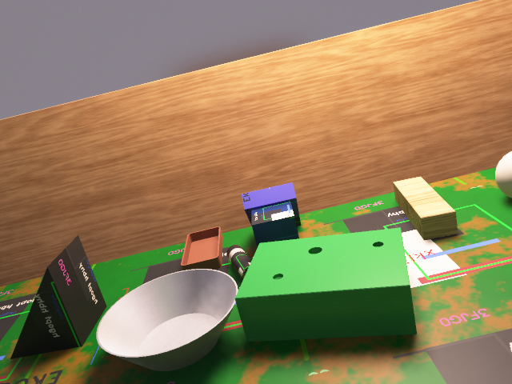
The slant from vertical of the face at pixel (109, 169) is 0°.
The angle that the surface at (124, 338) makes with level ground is 55°.
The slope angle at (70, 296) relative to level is 90°.
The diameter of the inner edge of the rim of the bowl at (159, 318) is 13.1 cm.
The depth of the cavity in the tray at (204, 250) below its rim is 1.3 cm.
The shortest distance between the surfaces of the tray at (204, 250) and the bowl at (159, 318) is 6.8 cm.
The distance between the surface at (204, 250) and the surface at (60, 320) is 20.9 cm.
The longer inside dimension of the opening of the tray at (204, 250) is 9.5 cm.
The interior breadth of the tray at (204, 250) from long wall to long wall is 4.4 cm.
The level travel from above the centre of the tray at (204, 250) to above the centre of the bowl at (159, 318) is 18.0 cm.
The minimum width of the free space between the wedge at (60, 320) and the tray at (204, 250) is 9.7 cm.
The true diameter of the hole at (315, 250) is 1.4 cm.
